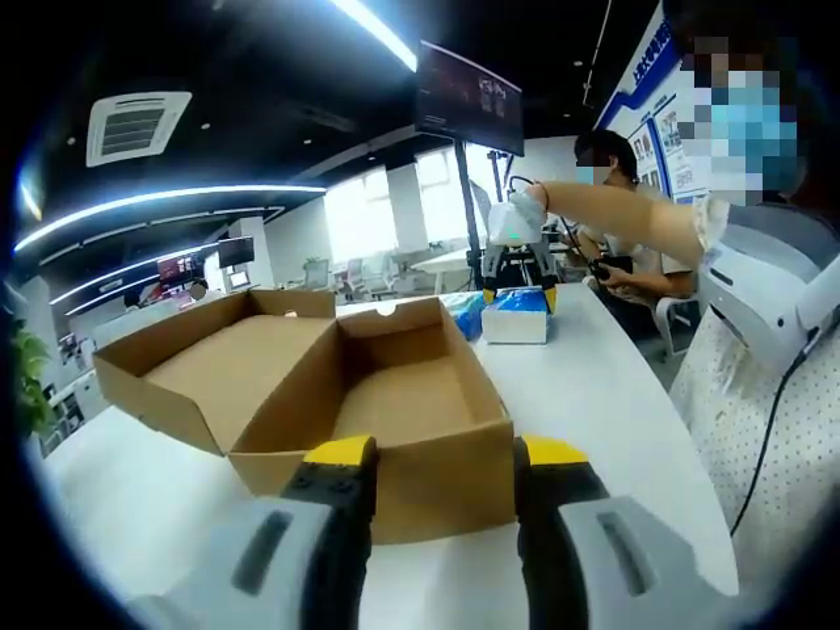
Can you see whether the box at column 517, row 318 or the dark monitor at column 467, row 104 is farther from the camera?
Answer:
dark monitor
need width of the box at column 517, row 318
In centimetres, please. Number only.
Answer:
10
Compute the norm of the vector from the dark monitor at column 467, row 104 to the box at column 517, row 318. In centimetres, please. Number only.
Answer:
78
